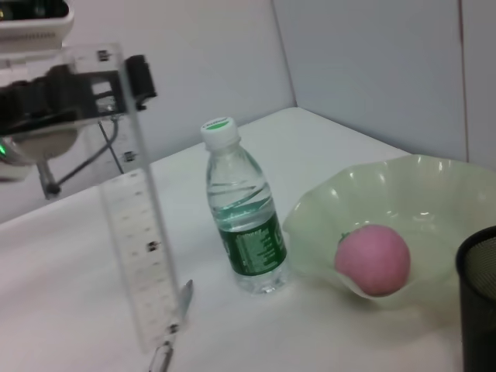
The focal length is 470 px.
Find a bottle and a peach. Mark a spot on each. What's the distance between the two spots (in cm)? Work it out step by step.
Bottle: at (244, 225), depth: about 42.7 cm
Peach: at (372, 260), depth: about 40.0 cm
Gap across the image: about 11.2 cm
Depth gap = 42.7 - 40.0 = 2.7 cm
Distance = sqrt(gap across the image^2 + depth gap^2) = sqrt(11.2^2 + 2.7^2) = 11.5 cm
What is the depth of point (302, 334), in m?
0.413
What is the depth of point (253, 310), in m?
0.455
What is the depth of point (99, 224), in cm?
69.1
